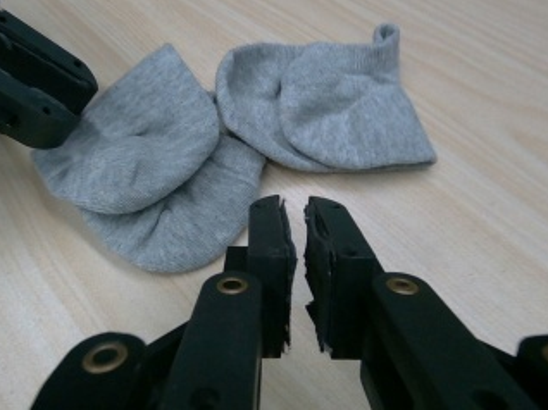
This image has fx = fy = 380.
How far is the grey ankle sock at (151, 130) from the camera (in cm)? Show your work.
Real size ≈ 7.4 cm
Endpoints: (69, 200), (202, 87)
Size in pixels = sqrt((202 - 69)^2 + (200 - 87)^2) = 175 px
Depth = focal length * real size / size in pixels = 380 * 7.4 / 175 = 16.1 cm
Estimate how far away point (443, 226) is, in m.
0.156
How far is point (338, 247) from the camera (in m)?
0.070
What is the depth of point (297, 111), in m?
0.163
